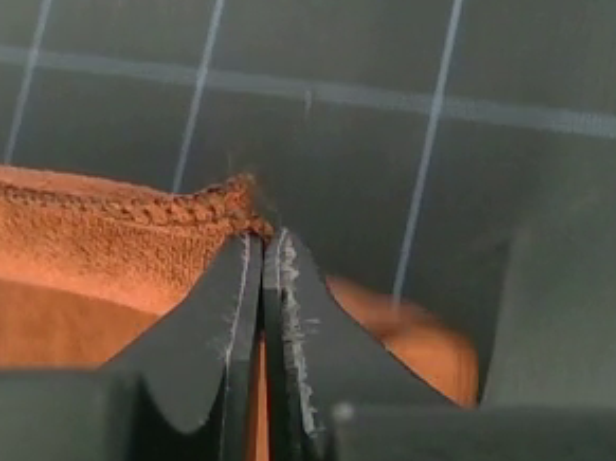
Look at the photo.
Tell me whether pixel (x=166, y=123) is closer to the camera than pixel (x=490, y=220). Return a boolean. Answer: false
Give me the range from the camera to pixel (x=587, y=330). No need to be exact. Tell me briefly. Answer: 29 cm, roughly.
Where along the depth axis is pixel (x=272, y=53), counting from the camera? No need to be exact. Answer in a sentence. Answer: That's 35 cm.
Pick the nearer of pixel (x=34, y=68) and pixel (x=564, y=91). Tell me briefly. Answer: Closer: pixel (x=564, y=91)
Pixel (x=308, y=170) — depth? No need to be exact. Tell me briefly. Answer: 34 cm, roughly.
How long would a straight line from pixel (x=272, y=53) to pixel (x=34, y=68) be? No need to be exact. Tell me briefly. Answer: Best guess: 14 cm.
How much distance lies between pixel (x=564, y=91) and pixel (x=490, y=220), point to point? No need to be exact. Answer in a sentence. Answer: I get 5 cm.
